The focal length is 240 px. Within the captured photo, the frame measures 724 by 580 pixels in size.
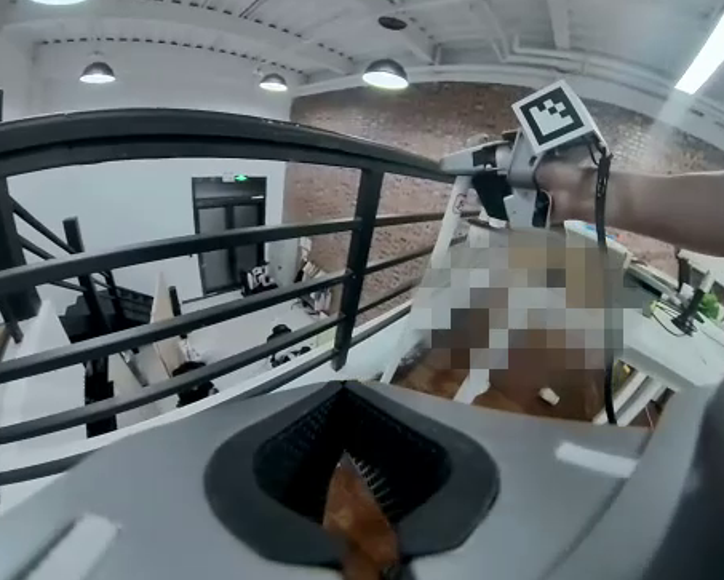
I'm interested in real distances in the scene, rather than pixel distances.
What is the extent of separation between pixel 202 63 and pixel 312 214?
412.7 centimetres

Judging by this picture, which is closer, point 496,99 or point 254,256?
point 496,99

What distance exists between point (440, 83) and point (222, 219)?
5.429m

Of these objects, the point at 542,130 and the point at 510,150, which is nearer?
the point at 542,130

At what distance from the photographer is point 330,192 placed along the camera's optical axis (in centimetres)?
489.0

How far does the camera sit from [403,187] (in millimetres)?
3780

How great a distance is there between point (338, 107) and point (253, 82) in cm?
208.6

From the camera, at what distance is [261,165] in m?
5.265

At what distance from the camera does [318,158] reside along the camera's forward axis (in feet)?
1.591

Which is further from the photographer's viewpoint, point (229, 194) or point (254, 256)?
point (254, 256)

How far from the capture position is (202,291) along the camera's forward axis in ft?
18.157

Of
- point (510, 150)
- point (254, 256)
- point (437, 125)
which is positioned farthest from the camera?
point (254, 256)

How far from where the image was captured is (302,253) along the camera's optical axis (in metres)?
6.099

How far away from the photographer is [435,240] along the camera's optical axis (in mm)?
3708

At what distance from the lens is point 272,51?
3.231 metres

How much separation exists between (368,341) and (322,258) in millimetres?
4670

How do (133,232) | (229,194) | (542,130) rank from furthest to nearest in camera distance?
(229,194), (133,232), (542,130)

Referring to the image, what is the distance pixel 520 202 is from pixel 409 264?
397.4 cm

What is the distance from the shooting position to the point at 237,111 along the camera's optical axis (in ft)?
13.090

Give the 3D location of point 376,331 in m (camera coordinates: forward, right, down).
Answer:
(1.159, 0.070, 0.200)

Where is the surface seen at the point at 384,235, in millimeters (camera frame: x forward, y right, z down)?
(4335, 418, -990)

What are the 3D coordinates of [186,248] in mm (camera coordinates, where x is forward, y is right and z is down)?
(366, -317, -71)

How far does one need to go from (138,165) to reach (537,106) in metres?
5.868
